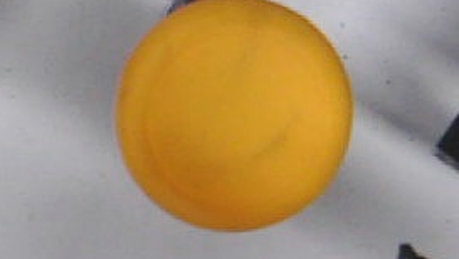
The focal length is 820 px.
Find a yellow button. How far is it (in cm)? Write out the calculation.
Position in the image: (236, 105)
Endpoints: (122, 76), (346, 151)
Size in the image = √((346 − 122)² + (151 − 76)²) = 236 px
True size ≈ 3.7 cm
Depth = focal length × true size / size in the image = 820 × 3.7 / 236 = 12.9 cm
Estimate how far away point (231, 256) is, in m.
0.212
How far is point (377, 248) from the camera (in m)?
0.214
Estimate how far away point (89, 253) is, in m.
0.210
